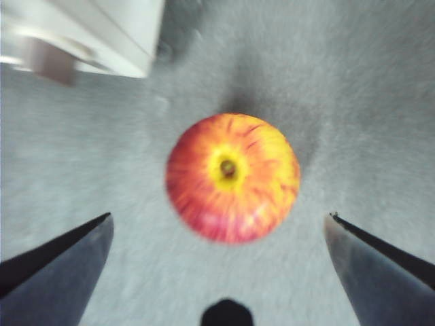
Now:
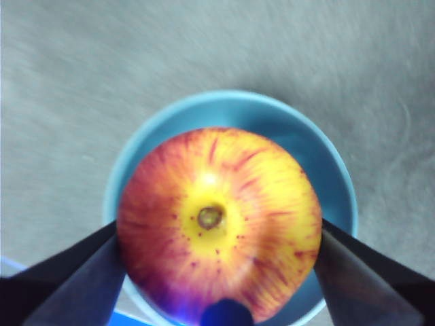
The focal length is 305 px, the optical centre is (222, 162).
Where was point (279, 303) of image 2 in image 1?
moved
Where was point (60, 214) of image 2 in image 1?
out of view
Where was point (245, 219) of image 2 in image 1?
moved
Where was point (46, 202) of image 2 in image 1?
out of view
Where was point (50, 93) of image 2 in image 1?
out of view
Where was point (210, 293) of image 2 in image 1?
moved
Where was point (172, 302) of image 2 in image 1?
moved
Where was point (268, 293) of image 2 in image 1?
moved
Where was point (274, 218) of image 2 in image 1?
moved
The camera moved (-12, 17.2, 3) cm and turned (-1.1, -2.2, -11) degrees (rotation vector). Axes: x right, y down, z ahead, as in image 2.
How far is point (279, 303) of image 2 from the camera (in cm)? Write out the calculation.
In image 1: it moved, so can't triangulate
Estimated depth ≈ 9.1 cm
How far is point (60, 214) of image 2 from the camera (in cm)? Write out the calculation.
In image 1: out of view, so can't triangulate
Estimated depth ≈ 22.4 cm
